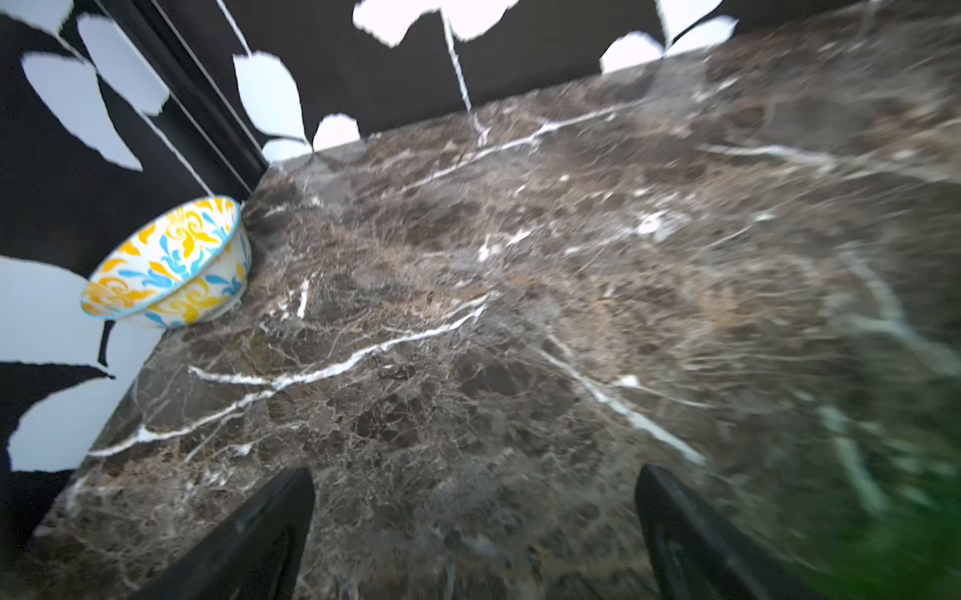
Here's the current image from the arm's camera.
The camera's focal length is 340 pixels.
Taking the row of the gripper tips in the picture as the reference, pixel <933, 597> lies below it.
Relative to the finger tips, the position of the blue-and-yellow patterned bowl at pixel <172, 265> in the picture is higher.
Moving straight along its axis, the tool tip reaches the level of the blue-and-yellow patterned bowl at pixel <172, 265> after 21.9 cm.
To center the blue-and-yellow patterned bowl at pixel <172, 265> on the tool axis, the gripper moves 27.3 cm to the left and 2.8 cm down.
